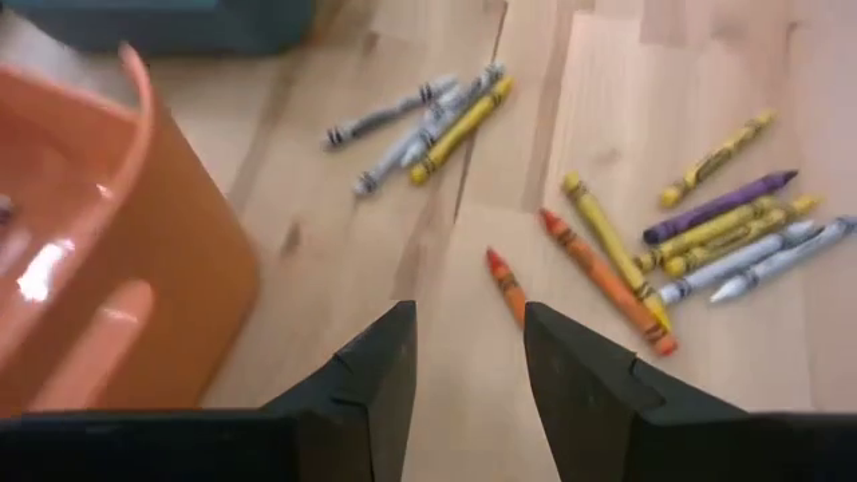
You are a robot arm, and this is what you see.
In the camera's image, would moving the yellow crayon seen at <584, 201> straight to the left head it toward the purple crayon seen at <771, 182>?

no

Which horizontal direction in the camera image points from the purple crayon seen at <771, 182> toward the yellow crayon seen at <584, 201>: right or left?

left

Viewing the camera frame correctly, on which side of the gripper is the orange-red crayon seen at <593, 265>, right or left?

right

